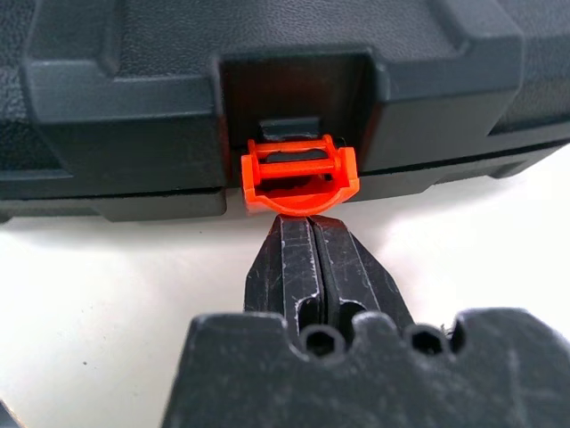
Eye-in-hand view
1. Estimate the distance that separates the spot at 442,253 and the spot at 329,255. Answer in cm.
7.2 cm
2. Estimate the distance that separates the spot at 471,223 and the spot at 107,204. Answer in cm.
12.4 cm
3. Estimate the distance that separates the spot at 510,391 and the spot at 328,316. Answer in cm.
3.0 cm
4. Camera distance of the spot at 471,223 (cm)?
13.2 cm
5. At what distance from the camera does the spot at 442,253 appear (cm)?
12.6 cm
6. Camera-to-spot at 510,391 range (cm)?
4.3 cm
